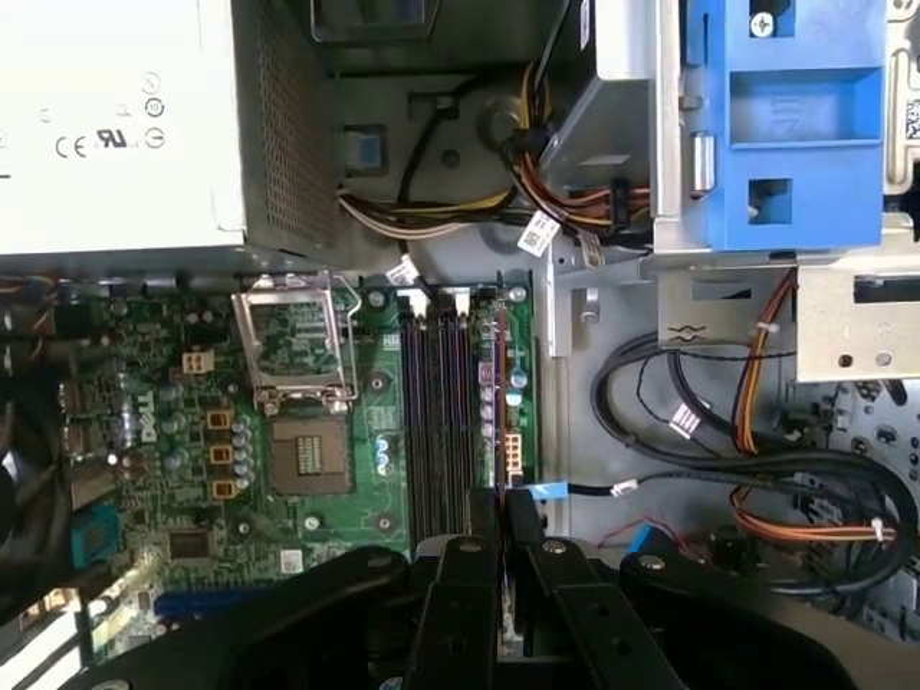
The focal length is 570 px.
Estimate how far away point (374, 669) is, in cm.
10.6
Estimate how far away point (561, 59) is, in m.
0.189
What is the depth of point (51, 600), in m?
0.278
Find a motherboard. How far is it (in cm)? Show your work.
Position in the image: (250, 482)
Opposite edges: (115, 477), (535, 447)
Size in pixels = √((535 − 115)² + (477 − 447)²) = 421 px
True size ≈ 22.2 cm
Depth = focal length × true size / size in pixels = 570 × 22.2 / 421 = 30.1 cm
